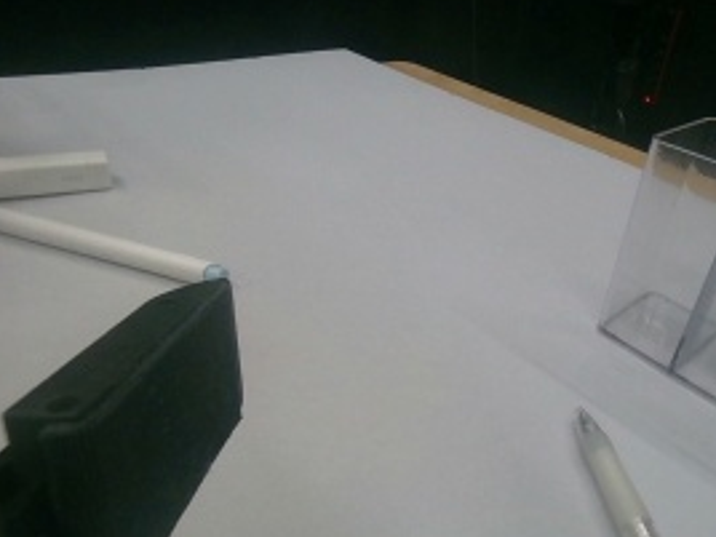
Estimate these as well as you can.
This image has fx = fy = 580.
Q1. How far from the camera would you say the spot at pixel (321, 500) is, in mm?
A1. 199 mm

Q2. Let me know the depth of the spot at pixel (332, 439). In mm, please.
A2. 220 mm

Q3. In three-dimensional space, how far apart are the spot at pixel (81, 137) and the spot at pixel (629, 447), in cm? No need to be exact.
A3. 42 cm

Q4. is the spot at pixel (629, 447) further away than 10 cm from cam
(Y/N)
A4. Y

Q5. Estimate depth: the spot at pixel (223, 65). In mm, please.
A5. 647 mm

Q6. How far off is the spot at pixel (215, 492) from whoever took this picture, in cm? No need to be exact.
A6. 20 cm

